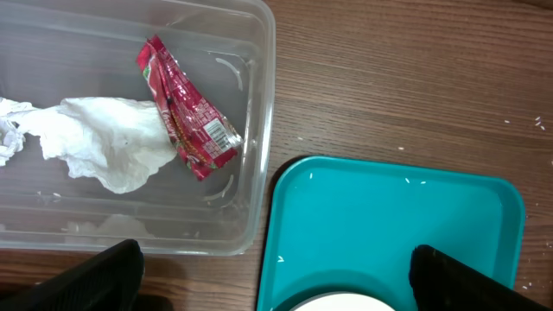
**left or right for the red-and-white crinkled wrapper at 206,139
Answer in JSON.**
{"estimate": "left"}

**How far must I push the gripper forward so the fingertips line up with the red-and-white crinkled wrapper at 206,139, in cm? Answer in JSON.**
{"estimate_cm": 18.7}

